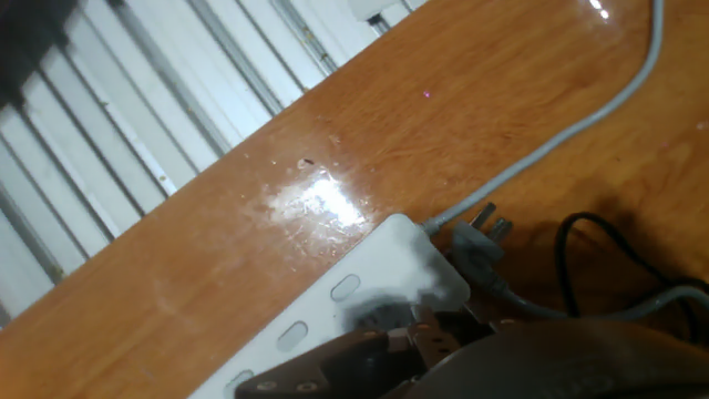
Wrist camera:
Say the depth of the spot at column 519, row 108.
~0.337m.
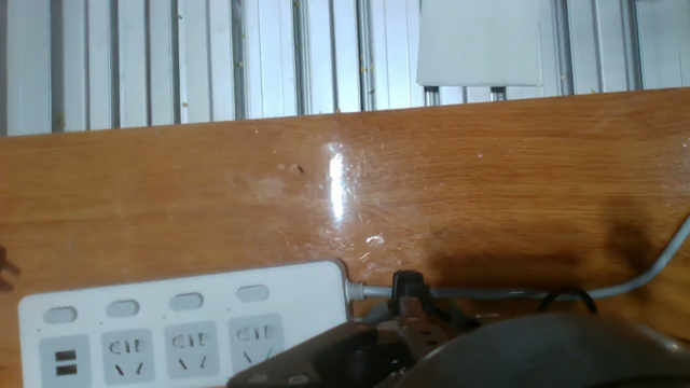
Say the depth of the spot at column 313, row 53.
~0.349m.
